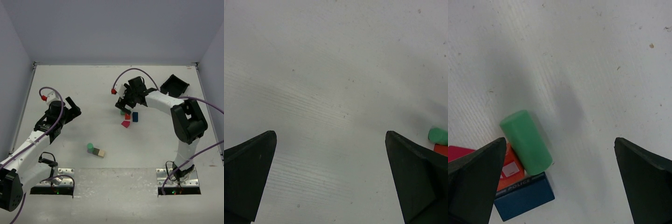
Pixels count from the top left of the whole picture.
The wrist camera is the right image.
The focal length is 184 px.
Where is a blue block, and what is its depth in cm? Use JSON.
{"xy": [525, 196], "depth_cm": 19.2}
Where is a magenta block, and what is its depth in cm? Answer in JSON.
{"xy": [455, 154], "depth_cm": 17.8}
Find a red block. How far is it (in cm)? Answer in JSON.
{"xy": [509, 168], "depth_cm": 16.8}
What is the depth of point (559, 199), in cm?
21.7
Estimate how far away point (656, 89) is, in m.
0.22
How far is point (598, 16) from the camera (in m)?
0.19
